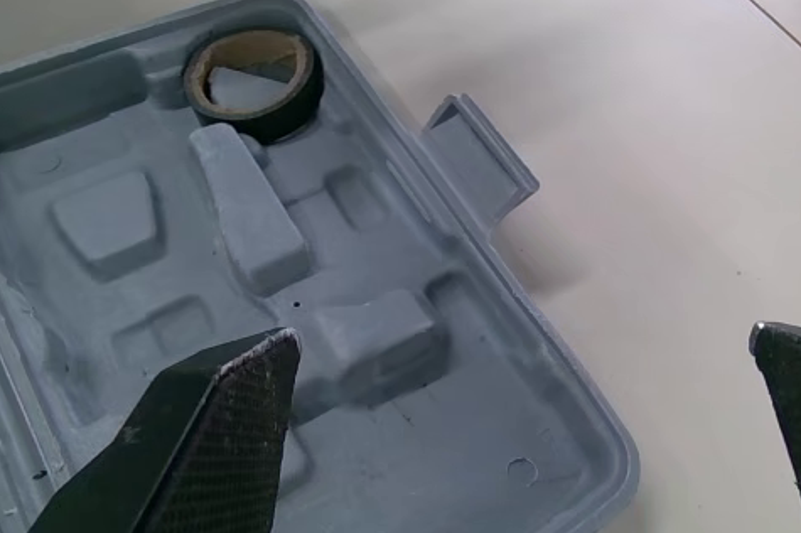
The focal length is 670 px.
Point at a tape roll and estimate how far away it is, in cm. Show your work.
Position in the image: (263, 56)
Edges: (184, 86), (322, 86)
Size in the image = 322 - 184 = 138 px
Real size ≈ 4.3 cm
Depth = focal length · real size / size in the image = 670 · 4.3 / 138 = 20.9 cm
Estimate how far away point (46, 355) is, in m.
0.168
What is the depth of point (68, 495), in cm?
6.2
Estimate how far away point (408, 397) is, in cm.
17.9
